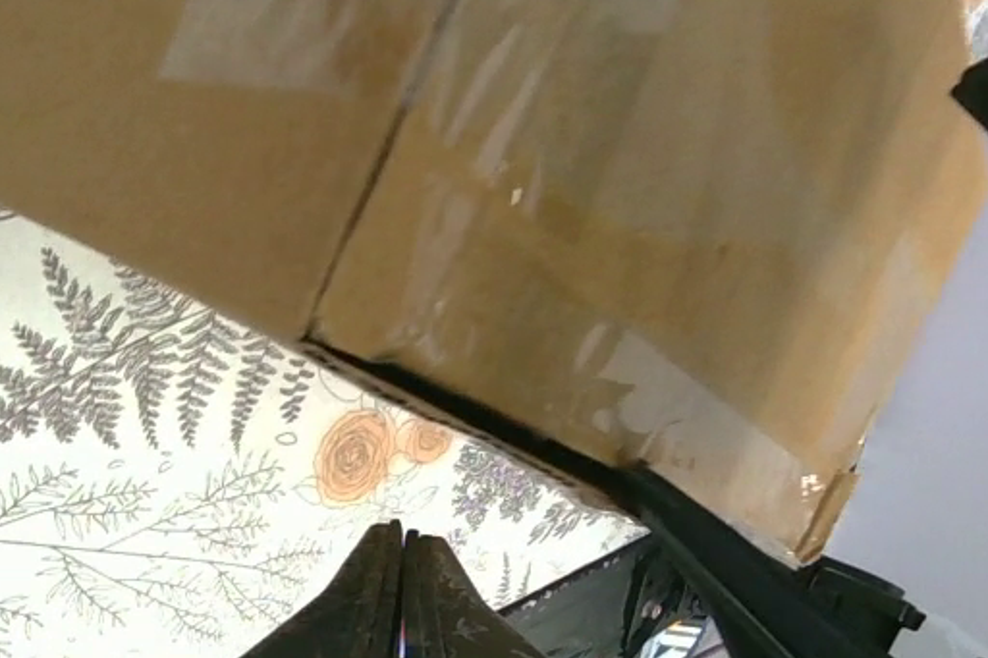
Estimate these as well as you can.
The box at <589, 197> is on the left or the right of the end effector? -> Right
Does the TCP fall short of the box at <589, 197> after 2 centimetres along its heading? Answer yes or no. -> No
